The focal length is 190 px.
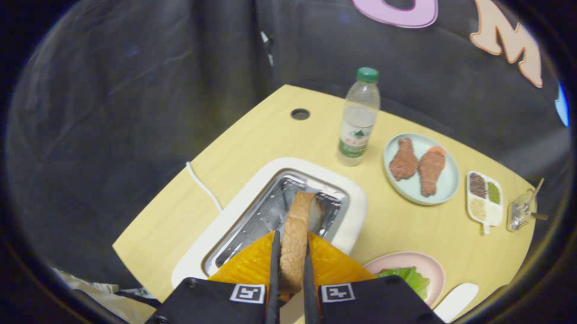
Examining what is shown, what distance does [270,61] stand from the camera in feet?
1.977

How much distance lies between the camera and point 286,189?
0.632 ft

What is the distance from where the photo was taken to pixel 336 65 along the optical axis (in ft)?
1.765

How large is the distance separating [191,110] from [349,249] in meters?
0.600

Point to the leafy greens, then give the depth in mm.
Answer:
(410, 278), 200 mm

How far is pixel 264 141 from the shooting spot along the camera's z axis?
1.482 ft

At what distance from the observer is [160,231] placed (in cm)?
29.2

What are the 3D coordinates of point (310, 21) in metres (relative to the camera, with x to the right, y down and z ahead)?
(0.063, -0.494, 0.438)

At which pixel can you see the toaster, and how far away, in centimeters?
(271,215), 17.8 centimeters

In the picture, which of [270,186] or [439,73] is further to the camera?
[439,73]

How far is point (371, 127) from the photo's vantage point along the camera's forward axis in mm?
306

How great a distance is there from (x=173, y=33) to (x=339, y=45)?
1.611ft

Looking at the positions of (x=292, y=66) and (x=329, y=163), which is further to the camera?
(x=292, y=66)

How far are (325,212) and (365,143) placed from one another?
0.704 feet

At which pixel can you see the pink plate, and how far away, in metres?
[433,271], 0.204 metres

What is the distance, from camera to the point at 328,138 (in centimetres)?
44.8

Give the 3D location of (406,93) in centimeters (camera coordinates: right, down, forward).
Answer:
(36.8, -24.4, 48.7)

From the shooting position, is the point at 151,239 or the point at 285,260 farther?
the point at 151,239

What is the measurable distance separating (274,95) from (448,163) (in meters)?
0.554

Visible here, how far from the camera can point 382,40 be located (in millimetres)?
390
